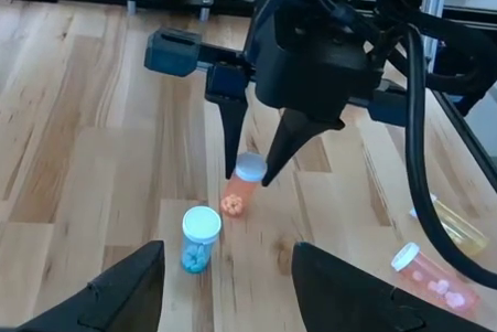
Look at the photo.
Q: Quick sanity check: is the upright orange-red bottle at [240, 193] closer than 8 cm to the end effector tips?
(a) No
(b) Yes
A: a
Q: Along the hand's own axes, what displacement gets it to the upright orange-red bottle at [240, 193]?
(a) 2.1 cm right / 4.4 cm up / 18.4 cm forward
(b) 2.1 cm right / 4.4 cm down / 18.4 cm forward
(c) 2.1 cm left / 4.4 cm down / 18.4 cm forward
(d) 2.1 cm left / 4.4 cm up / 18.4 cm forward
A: b
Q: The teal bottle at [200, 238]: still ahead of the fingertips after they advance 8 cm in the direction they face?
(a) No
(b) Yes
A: b
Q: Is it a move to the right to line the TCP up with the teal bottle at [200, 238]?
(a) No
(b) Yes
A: a
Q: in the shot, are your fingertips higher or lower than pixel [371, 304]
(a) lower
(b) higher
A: b
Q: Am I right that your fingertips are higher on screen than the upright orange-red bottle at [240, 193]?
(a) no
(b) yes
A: a
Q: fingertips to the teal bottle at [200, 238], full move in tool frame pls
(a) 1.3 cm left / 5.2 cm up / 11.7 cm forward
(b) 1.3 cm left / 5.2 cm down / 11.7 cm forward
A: b
